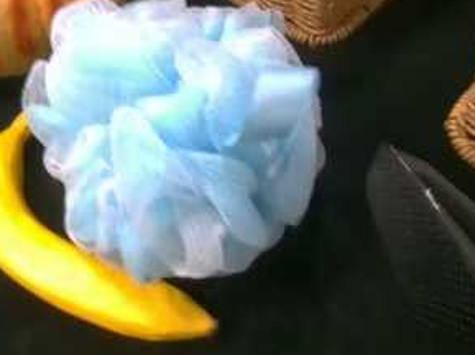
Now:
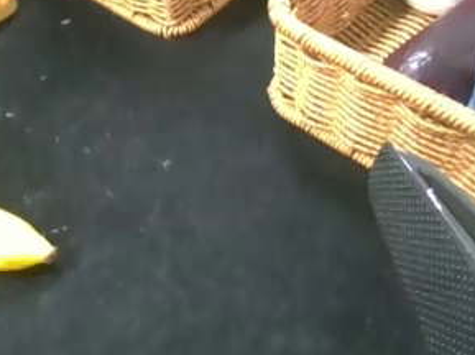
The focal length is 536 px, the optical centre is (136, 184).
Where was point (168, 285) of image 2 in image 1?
out of view
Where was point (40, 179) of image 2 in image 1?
hidden
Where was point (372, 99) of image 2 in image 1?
out of view
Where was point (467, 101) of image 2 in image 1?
out of view
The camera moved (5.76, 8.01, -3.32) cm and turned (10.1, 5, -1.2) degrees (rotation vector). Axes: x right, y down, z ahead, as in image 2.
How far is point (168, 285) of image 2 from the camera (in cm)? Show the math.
Same point in image 1: out of view, so can't triangulate
Estimated depth ≈ 27.6 cm
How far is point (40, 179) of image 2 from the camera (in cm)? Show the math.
Same point in image 1: hidden, so can't triangulate
Estimated depth ≈ 32.9 cm
